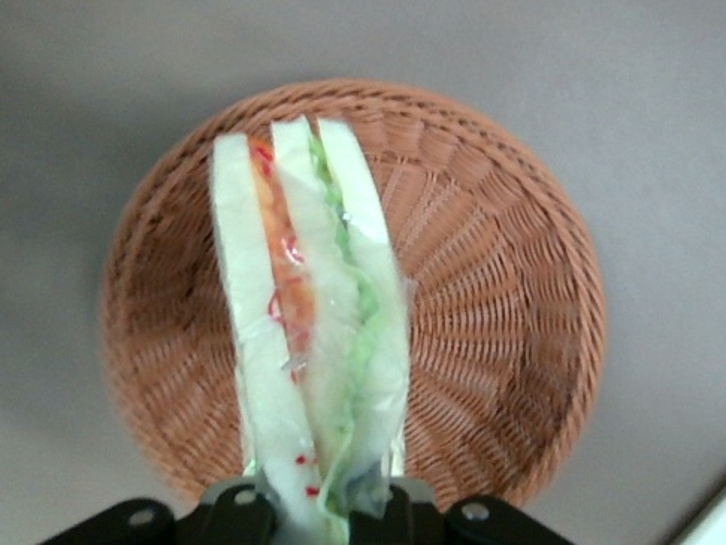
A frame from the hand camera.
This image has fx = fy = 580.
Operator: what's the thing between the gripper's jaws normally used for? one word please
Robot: eating
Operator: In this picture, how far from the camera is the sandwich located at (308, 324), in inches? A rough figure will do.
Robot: 5
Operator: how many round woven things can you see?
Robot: there's just one.
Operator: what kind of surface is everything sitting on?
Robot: it's a plain grey surface.
